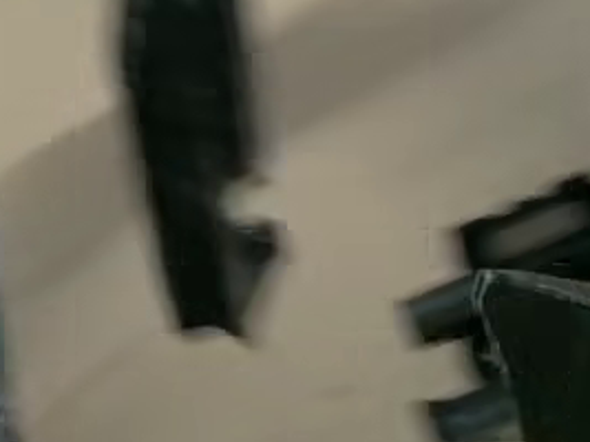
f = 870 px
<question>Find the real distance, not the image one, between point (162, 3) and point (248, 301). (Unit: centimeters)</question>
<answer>Looks like 5.0 cm.</answer>
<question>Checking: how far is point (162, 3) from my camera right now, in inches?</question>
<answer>It's roughly 4.6 in from the lens.</answer>
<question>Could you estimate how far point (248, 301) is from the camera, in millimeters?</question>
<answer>Somewhere near 142 mm.</answer>
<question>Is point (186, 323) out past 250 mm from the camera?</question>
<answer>no</answer>
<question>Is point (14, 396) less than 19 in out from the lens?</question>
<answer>yes</answer>
